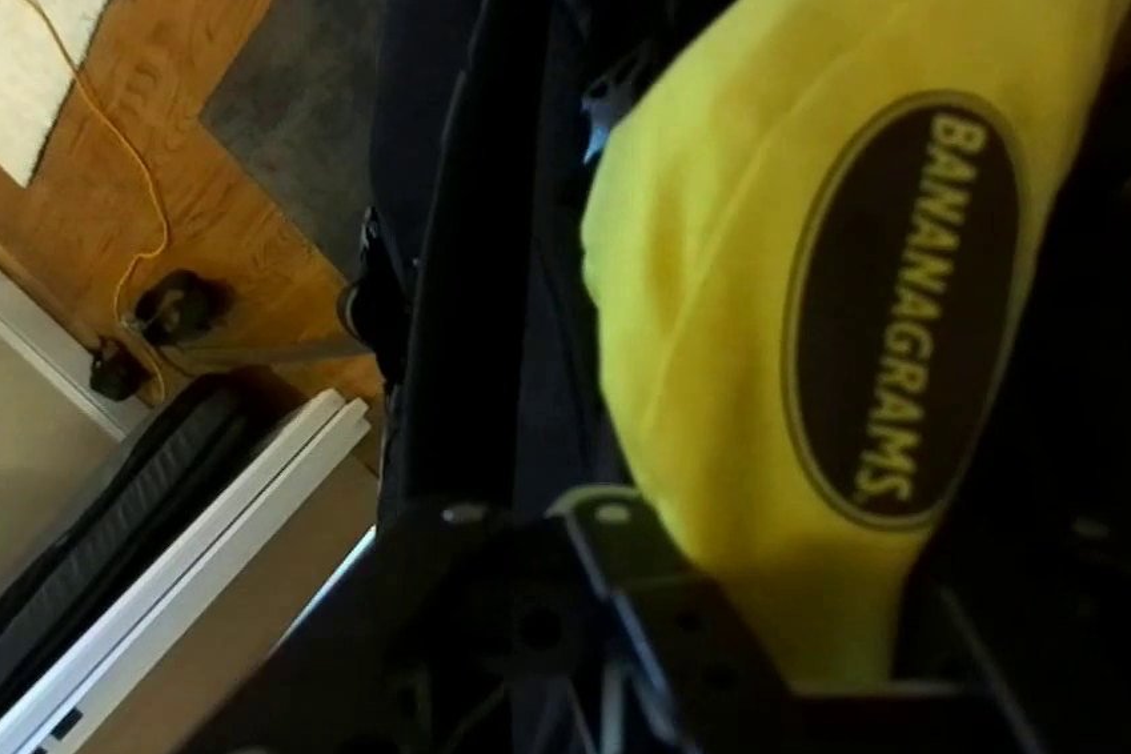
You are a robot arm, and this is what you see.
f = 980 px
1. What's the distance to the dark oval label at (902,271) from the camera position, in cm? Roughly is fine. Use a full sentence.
The depth of the dark oval label at (902,271) is 11 centimetres.
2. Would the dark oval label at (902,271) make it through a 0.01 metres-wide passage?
no
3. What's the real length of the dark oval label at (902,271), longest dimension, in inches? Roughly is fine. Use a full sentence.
The overall length of the dark oval label at (902,271) works out to 2 inches.
